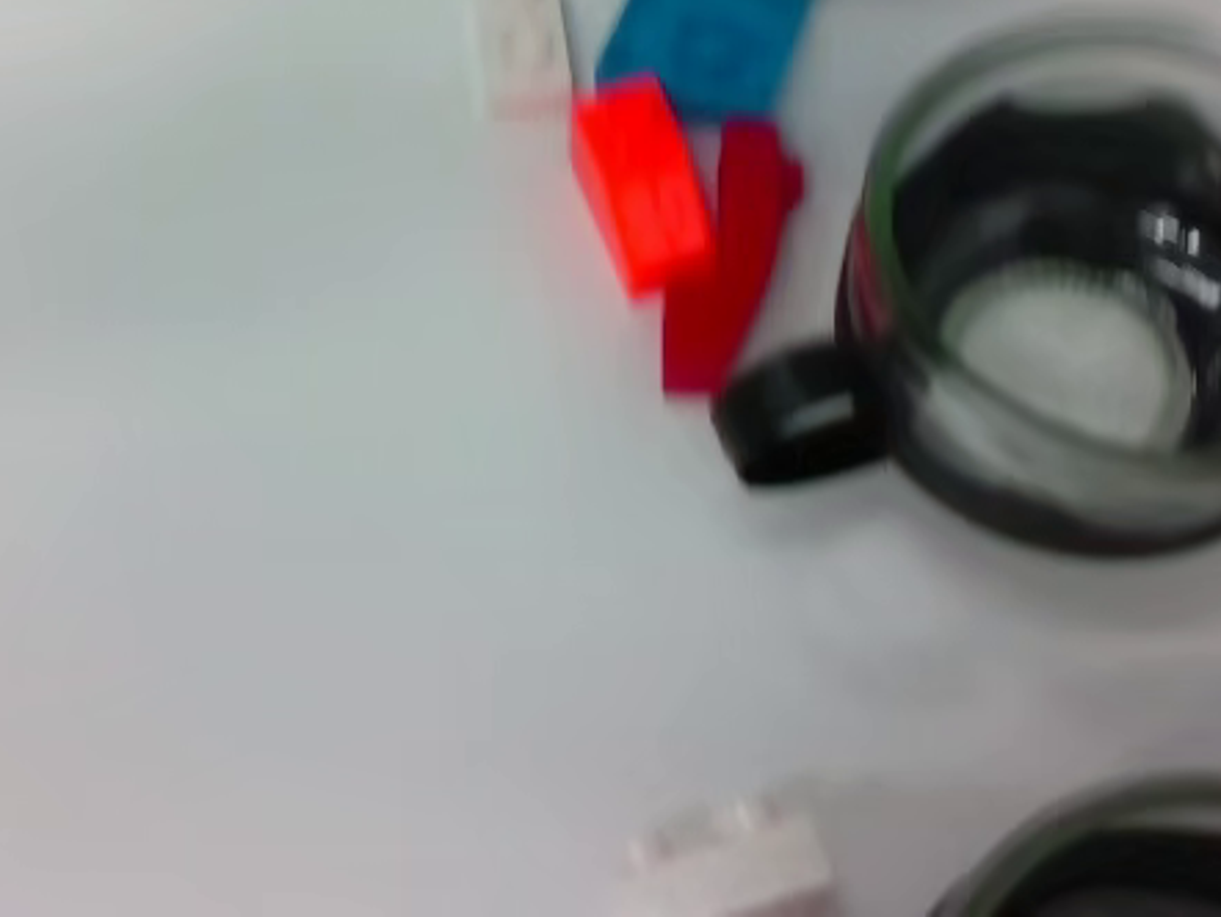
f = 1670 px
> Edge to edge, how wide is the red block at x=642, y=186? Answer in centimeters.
1.8 centimeters
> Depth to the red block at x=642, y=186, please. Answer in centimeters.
28.0 centimeters
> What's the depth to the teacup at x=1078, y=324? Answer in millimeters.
274 millimeters
